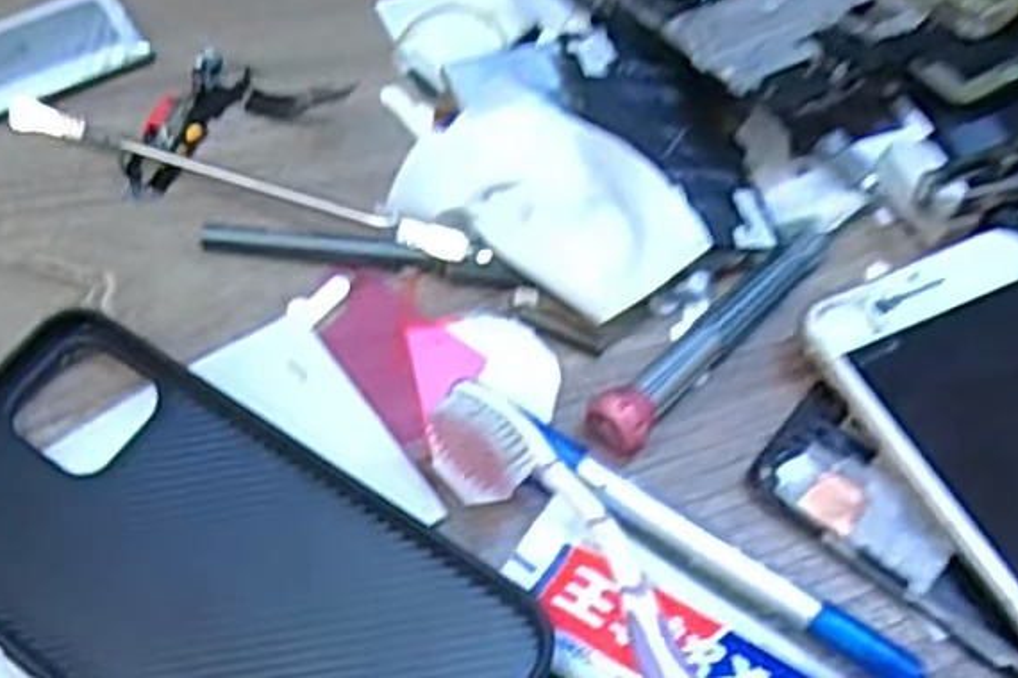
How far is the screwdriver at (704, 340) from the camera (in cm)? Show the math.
Opposite edges: (805, 231), (599, 444)
True size across the view ≈ 8.4 cm
Apparent size = sqrt((805 - 599)^2 + (444 - 231)^2) = 296 px
Focal length ≈ 1130 px
Distance from the camera = focal length * true size / apparent size = 1130 * 8.4 / 296 = 32.1 cm
